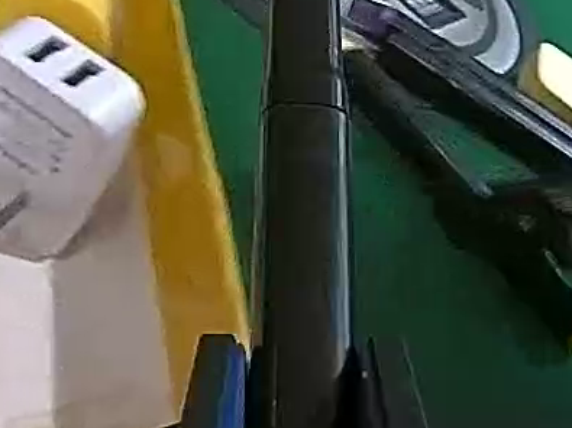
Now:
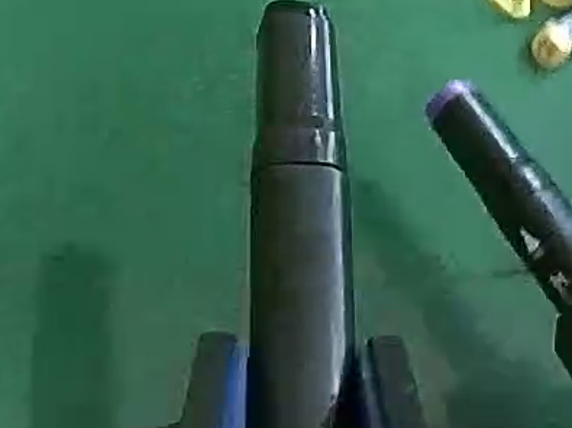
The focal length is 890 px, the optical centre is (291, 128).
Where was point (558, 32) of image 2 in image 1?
out of view
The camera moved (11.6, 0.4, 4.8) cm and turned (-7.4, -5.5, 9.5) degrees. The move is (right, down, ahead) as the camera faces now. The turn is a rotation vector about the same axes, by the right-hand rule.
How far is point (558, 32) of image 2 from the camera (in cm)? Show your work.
Same point in image 1: out of view, so can't triangulate
Depth by eye: about 29.6 cm
